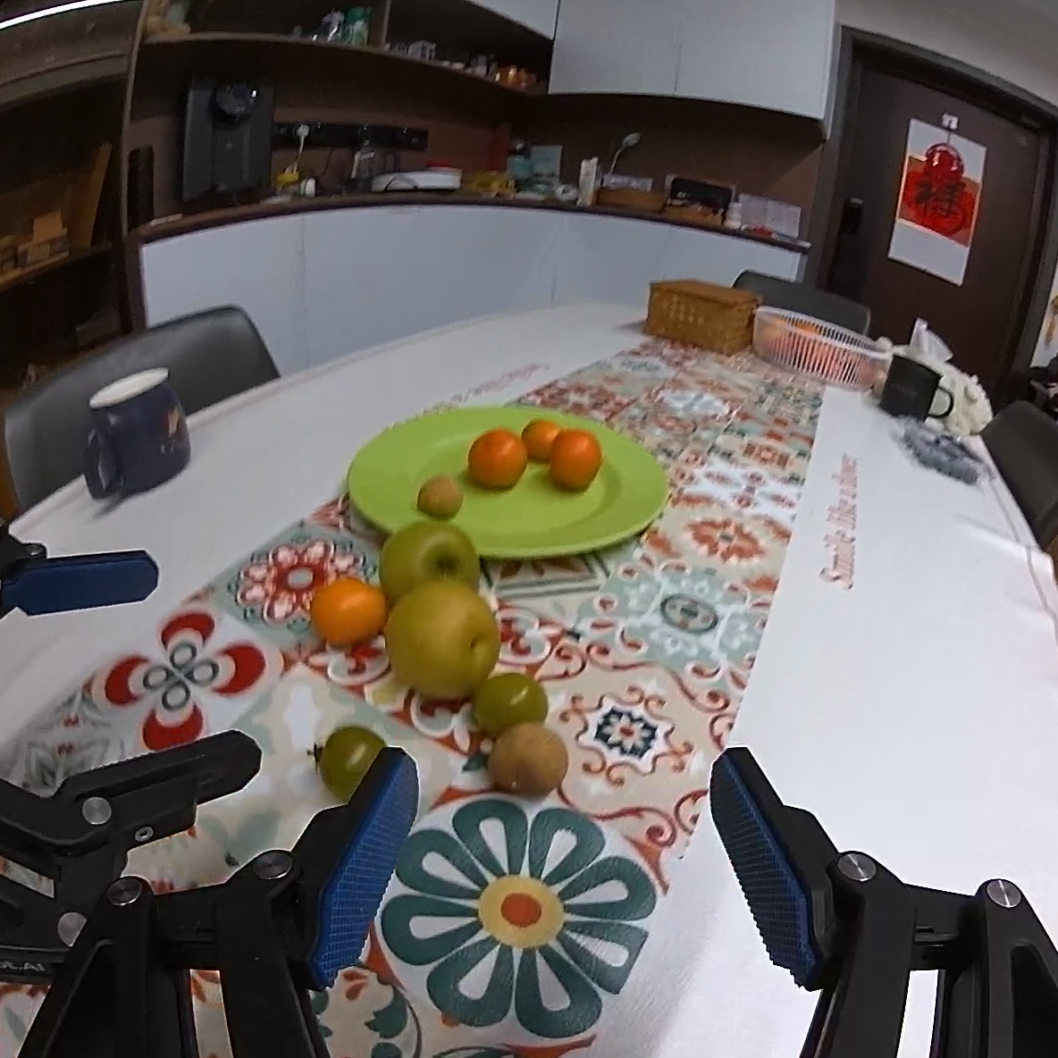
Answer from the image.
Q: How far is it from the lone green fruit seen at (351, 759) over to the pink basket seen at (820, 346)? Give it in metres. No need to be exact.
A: I get 0.89 m.
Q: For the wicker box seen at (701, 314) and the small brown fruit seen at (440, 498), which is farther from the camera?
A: The wicker box is further away.
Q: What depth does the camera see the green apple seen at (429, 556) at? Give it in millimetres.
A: The depth is 251 mm.
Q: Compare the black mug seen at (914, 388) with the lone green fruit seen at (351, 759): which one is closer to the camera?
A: The lone green fruit is nearer.
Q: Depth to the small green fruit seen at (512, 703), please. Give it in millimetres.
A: Close to 216 mm.
